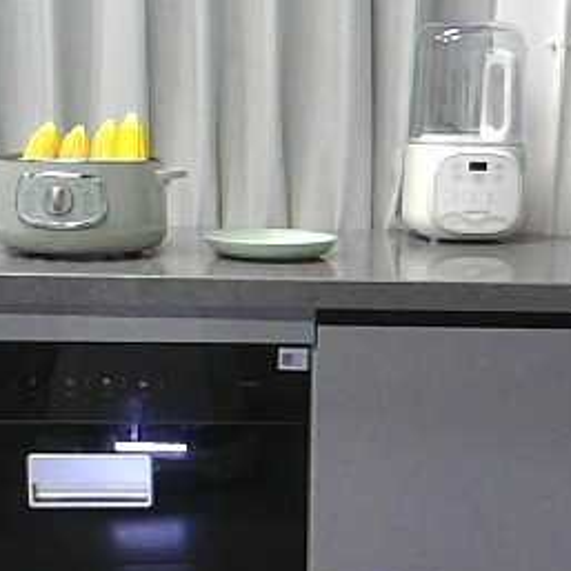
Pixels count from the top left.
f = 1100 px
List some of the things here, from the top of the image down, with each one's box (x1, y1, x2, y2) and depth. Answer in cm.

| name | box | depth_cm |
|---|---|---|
| white blender | [402, 22, 524, 240] | 186.4 |
| yellow corn | [116, 111, 149, 160] | 164.6 |
| yellow corn | [22, 120, 62, 160] | 164.2 |
| yellow corn | [89, 120, 118, 160] | 166.5 |
| yellow corn | [58, 124, 89, 160] | 166.3 |
| white plate | [204, 229, 335, 260] | 159.1 |

